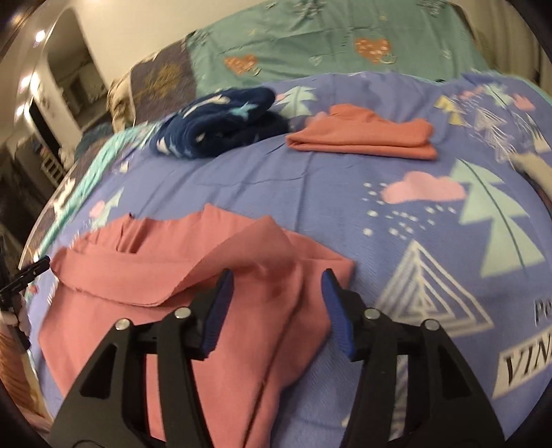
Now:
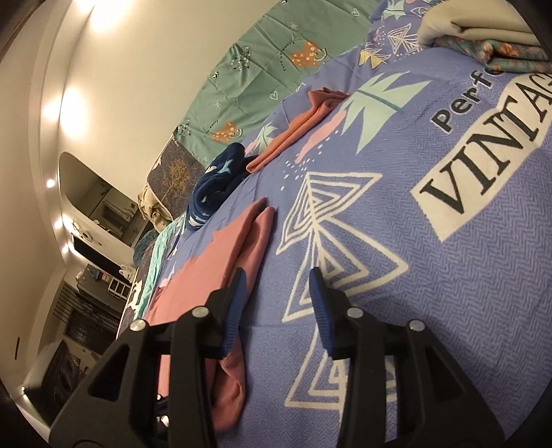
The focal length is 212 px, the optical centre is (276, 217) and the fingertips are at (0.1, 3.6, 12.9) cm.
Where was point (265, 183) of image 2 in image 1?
[323, 188]
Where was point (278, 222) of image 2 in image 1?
[362, 290]
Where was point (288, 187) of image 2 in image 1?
[380, 240]
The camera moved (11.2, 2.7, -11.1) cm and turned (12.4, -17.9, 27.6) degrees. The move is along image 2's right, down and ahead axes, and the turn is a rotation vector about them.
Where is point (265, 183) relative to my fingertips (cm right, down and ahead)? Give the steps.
In image 1: (323, 188)
Lens distortion: small
Without the rotation = (323, 188) rotated by (-12.4, 17.9, -27.6) degrees = (386, 195)
Parallax in x = 386 - 265 = 121 px
Pixels from centre = 386 - 276 = 110 px
Depth = (focal length * move right - pixels from centre * move ahead) / parallax = (212 * 11.2 - 110 * (-11.1)) / 121 = (2374.4 - (-1221)) / 121 = 3595.4 / 121 = 29.7 cm
Right of the camera = (x - centre x) * depth / focal length = (265 - 276) * 29.7 / 212 = -1.5 cm
Down from the camera = (y - centre y) * depth / focal length = (183 - 217) * 29.7 / 212 = -4.8 cm
From the fingertips = (right, down, depth) - fingertips = (-1.5, -4.8, 29.7) - (0.1, 3.6, 12.9) = (-1.6, -8.4, 16.8) cm
Is that point where the fingertips would close? no
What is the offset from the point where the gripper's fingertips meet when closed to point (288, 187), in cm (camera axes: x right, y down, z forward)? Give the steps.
In image 1: (380, 240)
Lens distortion: small
Without the rotation = (380, 240) rotated by (-12.4, 17.9, -27.6) degrees = (494, 213)
Parallax in x = 494 - 288 = 206 px
Pixels from centre = 494 - 276 = 218 px
Depth = (focal length * move right - pixels from centre * move ahead) / parallax = (212 * 11.2 - 218 * (-11.1)) / 206 = (2374.4 - (-2419.8)) / 206 = 4794.2 / 206 = 23.3 cm
Right of the camera = (x - centre x) * depth / focal length = (288 - 276) * 23.3 / 212 = 1.3 cm
Down from the camera = (y - centre y) * depth / focal length = (187 - 217) * 23.3 / 212 = -3.3 cm
From the fingertips = (right, down, depth) - fingertips = (1.3, -3.3, 23.3) - (0.1, 3.6, 12.9) = (1.2, -6.9, 10.4) cm
Is that point where the fingertips would close? no
